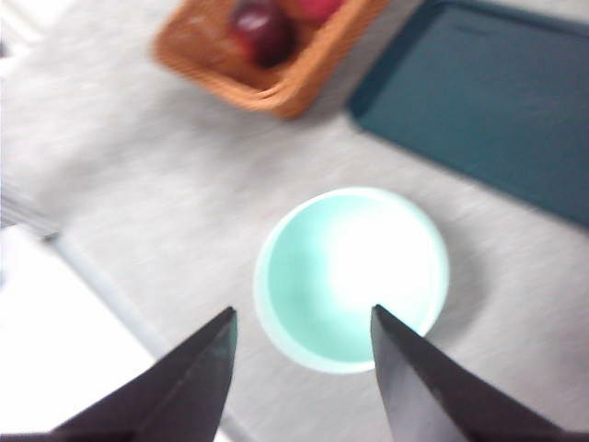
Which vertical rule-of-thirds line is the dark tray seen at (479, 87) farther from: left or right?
left
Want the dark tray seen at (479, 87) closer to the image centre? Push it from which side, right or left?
right
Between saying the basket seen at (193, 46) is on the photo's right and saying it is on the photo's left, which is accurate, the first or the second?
the second
